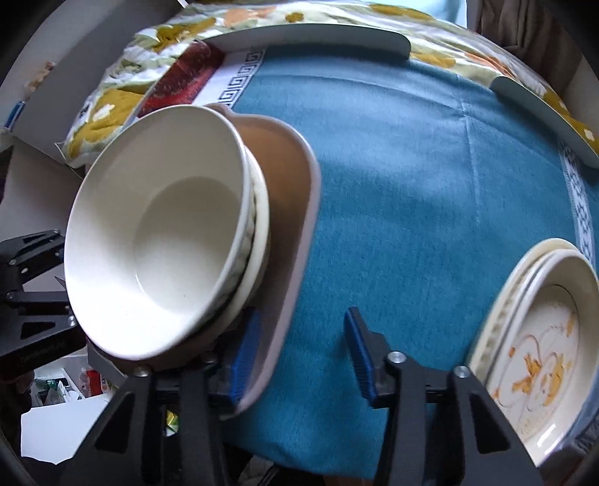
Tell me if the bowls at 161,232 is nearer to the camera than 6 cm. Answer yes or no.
No.
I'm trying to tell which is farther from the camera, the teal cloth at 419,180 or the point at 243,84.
The point at 243,84.
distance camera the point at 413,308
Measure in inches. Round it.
5 in.
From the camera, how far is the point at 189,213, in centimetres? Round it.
12 cm.
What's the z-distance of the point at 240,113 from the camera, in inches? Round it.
7 in.
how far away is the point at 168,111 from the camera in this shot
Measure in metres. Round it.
0.09 m.
